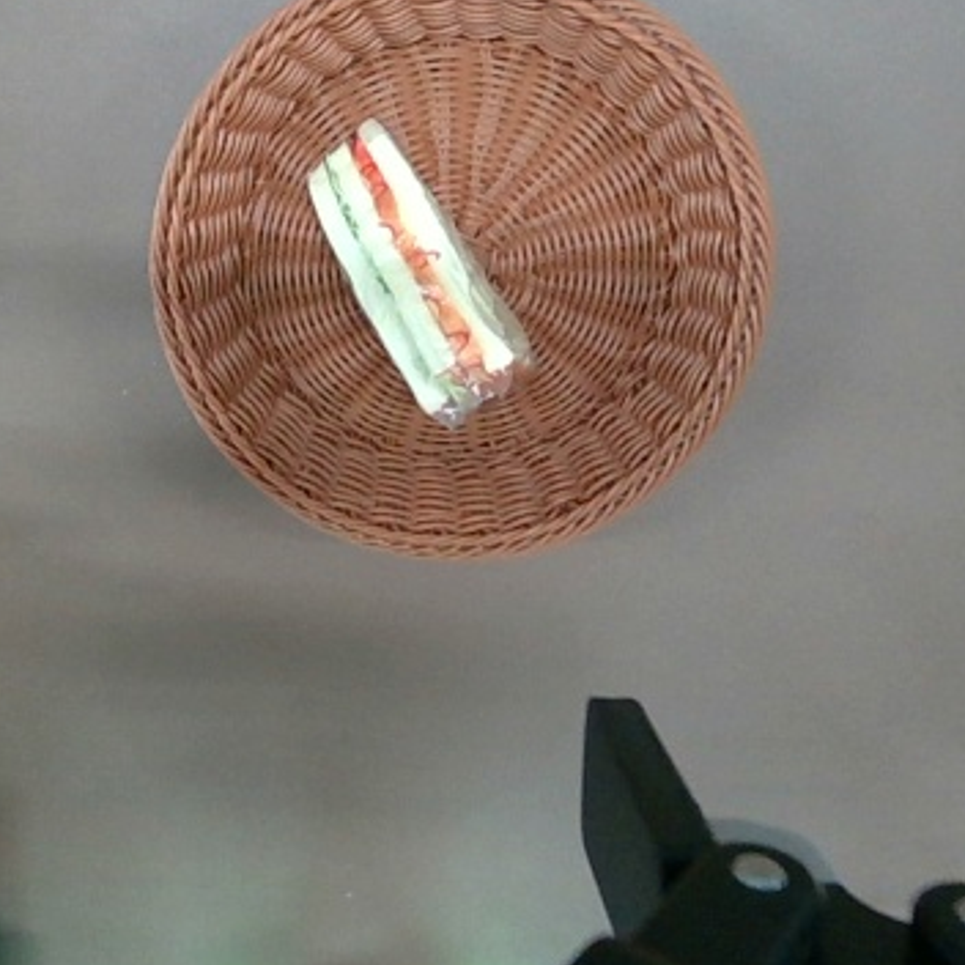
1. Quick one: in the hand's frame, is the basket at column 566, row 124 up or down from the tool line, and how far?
Move the gripper 113 mm up.
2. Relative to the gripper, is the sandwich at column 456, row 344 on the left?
no
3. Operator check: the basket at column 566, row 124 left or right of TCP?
Hmm, right.
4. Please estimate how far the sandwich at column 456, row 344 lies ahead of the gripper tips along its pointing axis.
290 mm or so.
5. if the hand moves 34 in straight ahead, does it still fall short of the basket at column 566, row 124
no
